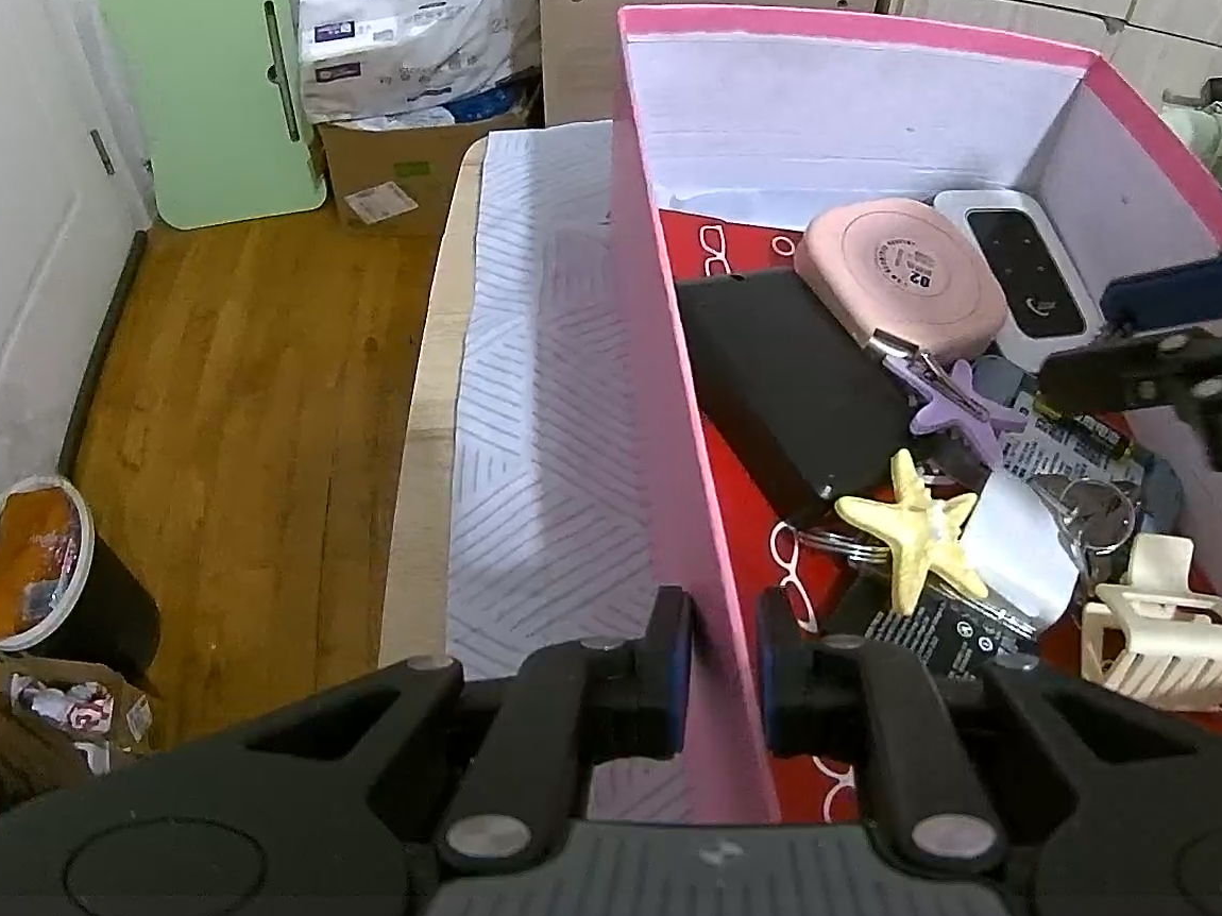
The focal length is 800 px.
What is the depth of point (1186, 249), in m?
0.263
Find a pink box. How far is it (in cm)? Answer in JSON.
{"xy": [761, 117], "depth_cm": 30.5}
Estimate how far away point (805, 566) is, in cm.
22.8
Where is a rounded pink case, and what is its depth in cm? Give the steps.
Pixel: (890, 266)
Edge pixels: (832, 209), (976, 353)
Span in pixels = sqrt((976 - 832)**2 + (353 - 209)**2) = 204 px
Real span ~ 7.7 cm
Distance from the camera = focal length * real span / span in pixels = 800 * 7.7 / 204 = 30.2 cm
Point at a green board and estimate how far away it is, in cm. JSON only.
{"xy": [194, 12], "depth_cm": 103.9}
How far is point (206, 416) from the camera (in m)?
1.109
